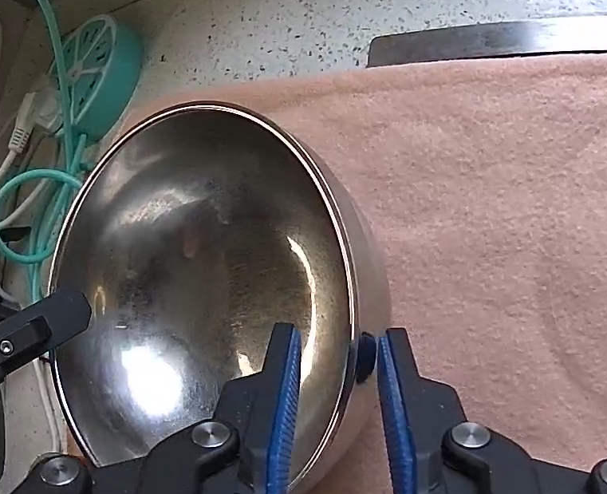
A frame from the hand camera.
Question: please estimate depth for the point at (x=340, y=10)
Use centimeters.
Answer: 27.0 centimeters

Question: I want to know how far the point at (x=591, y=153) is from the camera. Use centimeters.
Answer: 15.6 centimeters

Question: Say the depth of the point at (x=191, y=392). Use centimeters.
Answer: 17.9 centimeters

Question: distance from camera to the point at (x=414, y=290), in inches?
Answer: 7.3 inches

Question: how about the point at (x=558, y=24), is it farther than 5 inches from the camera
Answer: yes

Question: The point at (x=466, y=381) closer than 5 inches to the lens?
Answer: no

